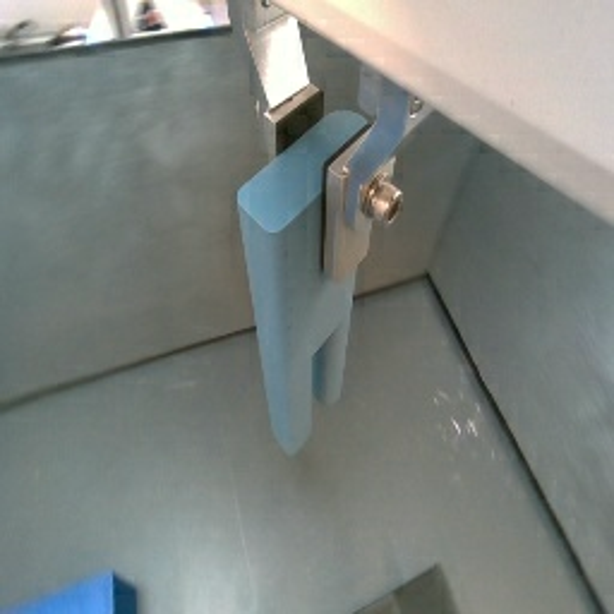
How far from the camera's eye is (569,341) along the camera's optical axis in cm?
32.8

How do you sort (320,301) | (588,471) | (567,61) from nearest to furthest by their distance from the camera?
(567,61) → (320,301) → (588,471)

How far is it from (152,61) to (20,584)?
329mm

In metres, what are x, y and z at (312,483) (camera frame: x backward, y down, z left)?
(-0.322, 0.114, -0.011)

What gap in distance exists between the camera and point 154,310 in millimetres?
354

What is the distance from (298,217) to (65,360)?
0.997 feet

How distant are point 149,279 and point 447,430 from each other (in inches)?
11.74

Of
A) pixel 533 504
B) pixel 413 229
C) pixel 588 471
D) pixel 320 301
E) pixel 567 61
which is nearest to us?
pixel 567 61

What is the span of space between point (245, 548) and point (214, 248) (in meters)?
0.201

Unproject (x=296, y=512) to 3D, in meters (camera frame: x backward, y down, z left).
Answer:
(-0.310, 0.128, 0.003)

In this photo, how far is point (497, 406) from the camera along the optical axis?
354 millimetres

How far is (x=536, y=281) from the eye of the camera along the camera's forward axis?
35.4cm

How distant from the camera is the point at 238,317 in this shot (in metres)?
0.377

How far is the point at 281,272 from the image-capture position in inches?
5.57

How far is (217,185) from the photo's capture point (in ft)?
1.155

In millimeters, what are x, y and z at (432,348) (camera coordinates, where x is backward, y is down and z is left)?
(-390, 33, -139)

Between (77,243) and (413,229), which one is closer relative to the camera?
(77,243)

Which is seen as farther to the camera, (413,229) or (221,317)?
(413,229)

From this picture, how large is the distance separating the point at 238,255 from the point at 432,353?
0.697 ft

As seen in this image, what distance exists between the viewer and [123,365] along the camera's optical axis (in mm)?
355

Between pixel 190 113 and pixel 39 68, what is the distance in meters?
0.121

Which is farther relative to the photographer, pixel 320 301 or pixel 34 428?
pixel 34 428

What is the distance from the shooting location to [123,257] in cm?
34.0
